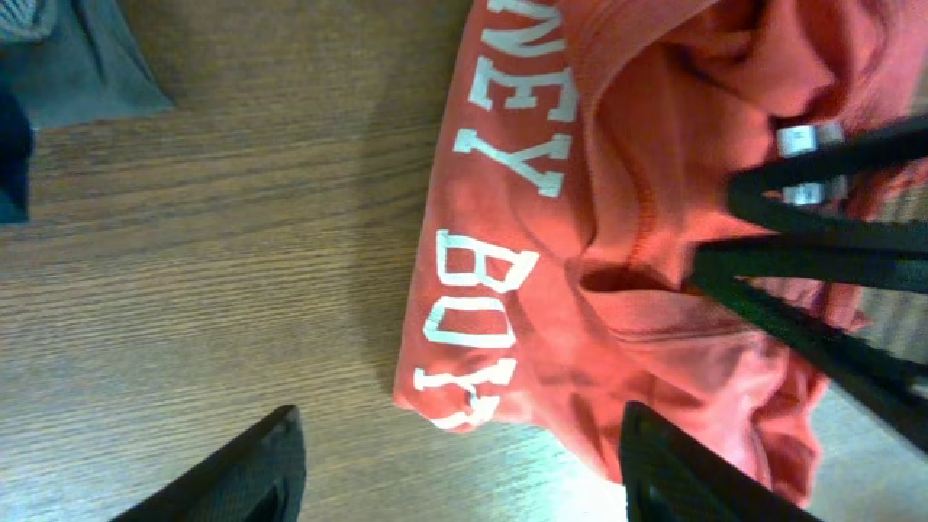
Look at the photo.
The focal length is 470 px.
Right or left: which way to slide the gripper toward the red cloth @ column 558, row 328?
Right

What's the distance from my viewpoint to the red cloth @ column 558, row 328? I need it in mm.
177mm

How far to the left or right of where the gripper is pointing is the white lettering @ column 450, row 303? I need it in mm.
Left by 4mm

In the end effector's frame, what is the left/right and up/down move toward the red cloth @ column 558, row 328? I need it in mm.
Right by 36mm / down by 28mm

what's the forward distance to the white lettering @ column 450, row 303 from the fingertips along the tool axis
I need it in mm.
70mm

